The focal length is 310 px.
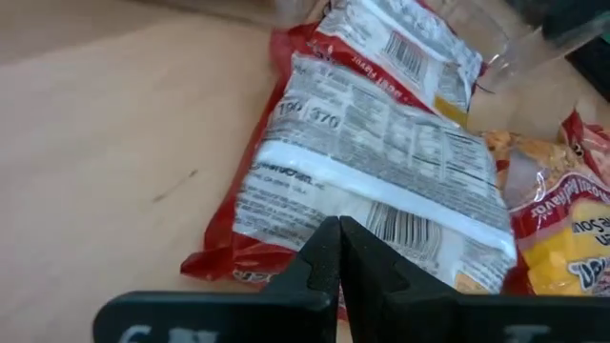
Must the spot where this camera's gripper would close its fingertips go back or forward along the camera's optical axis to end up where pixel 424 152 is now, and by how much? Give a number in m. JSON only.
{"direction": "forward", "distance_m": 0.039}

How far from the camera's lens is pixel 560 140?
0.898 feet

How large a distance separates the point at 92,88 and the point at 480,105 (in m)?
0.277

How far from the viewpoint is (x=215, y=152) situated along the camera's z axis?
0.142 metres

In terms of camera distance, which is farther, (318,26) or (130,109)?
(318,26)

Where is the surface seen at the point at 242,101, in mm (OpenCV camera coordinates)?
(-34, -38, 160)

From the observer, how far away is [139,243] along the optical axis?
0.114 metres

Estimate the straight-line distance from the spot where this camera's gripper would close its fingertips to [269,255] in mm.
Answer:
27

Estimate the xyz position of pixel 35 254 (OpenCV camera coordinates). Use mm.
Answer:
(-89, 26, 100)

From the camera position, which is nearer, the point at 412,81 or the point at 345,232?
the point at 345,232

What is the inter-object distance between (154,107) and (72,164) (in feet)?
0.133

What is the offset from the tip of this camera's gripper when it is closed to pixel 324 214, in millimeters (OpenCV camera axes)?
(-4, -4, 9)

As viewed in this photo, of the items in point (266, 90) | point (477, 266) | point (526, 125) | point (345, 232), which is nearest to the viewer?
point (345, 232)

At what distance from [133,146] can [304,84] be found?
79 millimetres

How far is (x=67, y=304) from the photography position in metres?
0.098

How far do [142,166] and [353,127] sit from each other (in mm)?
91

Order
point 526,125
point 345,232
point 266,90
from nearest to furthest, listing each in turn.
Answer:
point 345,232, point 266,90, point 526,125

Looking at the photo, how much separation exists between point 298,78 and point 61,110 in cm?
9.9

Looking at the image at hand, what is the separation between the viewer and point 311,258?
73mm

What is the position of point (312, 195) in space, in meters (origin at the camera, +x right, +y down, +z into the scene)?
(0.002, 0.008, 0.119)

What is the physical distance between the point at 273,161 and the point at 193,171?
0.038 metres

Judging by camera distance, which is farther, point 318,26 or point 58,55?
point 318,26

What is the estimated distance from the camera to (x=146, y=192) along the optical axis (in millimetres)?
122

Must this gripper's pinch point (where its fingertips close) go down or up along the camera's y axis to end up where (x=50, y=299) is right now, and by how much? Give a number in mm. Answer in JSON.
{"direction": "down", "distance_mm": 21}

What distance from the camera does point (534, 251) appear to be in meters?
0.169

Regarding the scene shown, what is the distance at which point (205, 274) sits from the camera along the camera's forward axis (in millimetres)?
114

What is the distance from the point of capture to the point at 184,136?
13.9 cm
